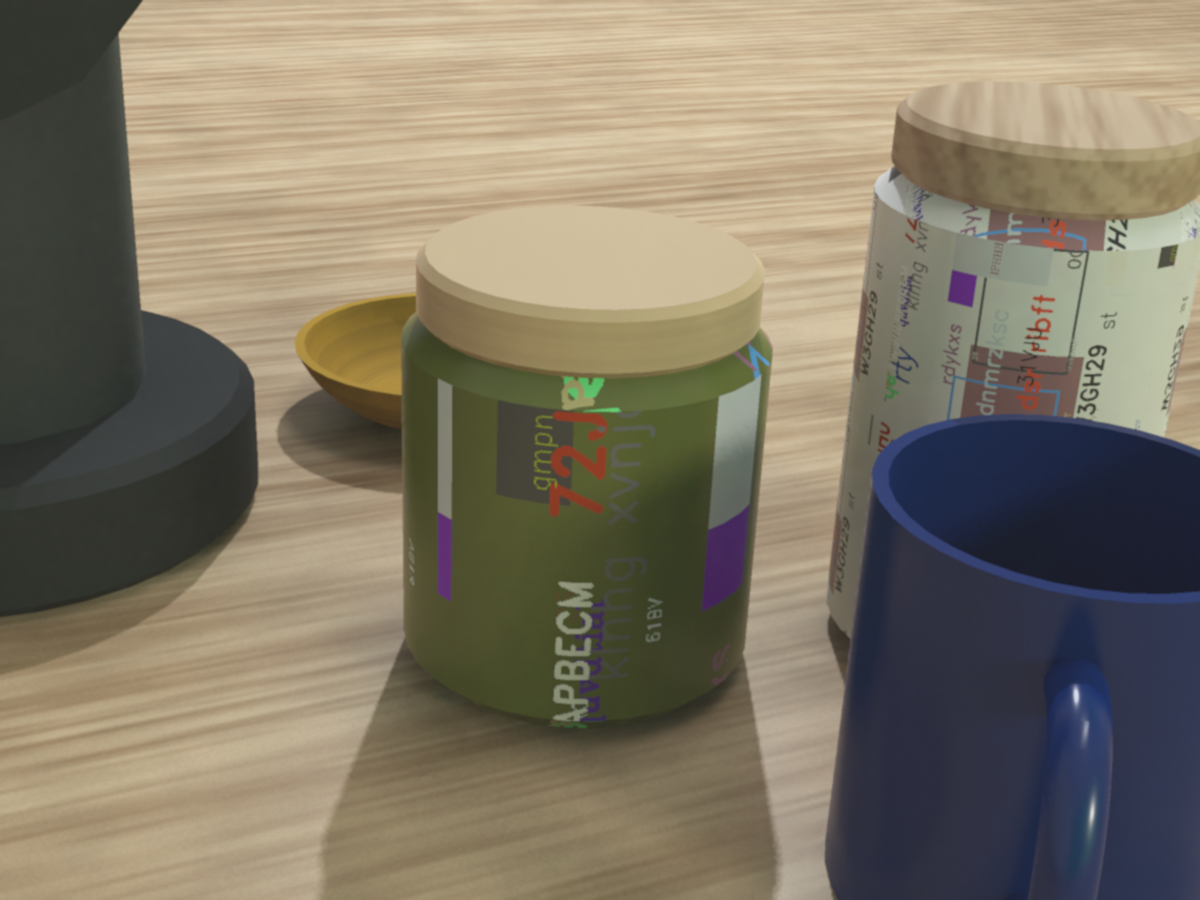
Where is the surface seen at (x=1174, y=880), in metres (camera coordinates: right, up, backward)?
(0.102, -0.076, -0.285)

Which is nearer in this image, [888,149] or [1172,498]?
[1172,498]

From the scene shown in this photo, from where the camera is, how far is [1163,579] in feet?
1.056

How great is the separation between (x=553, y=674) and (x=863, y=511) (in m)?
0.085

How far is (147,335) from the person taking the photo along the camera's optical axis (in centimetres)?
47.9

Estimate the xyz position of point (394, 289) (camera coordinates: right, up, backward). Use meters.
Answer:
(-0.080, 0.063, -0.630)

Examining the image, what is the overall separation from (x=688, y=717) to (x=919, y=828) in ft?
0.298

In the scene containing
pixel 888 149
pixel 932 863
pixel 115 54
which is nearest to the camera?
pixel 932 863

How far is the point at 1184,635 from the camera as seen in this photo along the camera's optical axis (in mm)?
260

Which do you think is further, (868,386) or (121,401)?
(121,401)

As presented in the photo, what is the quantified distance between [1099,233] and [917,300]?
4.0 cm

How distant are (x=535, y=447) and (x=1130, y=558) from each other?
123 millimetres

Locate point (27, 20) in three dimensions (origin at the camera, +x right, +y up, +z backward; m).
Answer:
(-0.125, 0.094, -0.351)

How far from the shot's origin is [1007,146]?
0.331 m

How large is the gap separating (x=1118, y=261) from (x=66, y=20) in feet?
0.760

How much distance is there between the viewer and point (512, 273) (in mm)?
341

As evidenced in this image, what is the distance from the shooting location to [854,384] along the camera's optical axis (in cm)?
38.3

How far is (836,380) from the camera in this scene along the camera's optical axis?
0.564 m

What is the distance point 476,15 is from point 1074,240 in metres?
0.913

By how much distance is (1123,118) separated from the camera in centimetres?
35.4

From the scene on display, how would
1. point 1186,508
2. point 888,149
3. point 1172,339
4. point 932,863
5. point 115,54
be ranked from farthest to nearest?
1. point 888,149
2. point 115,54
3. point 1172,339
4. point 1186,508
5. point 932,863

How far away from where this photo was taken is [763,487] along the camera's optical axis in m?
0.484
